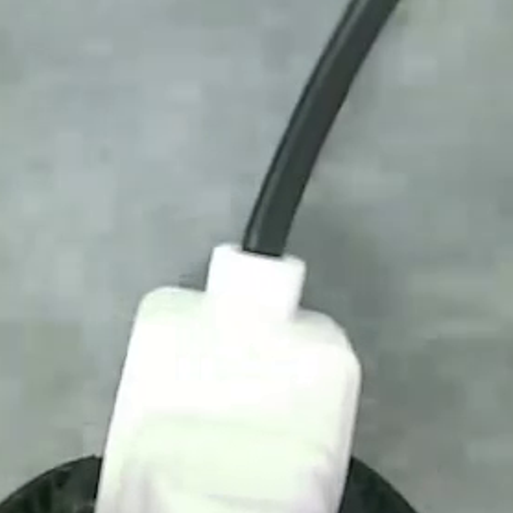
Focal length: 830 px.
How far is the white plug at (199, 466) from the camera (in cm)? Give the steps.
Real size ~ 3.1 cm
Edges: (106, 453), (344, 486)
Apparent size = sqrt((344 - 106)**2 + (486 - 453)**2) = 240 px
Depth = focal length * real size / apparent size = 830 * 3.1 / 240 = 10.7 cm
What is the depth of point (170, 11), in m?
0.107
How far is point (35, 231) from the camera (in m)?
0.119
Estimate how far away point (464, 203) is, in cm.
11.7
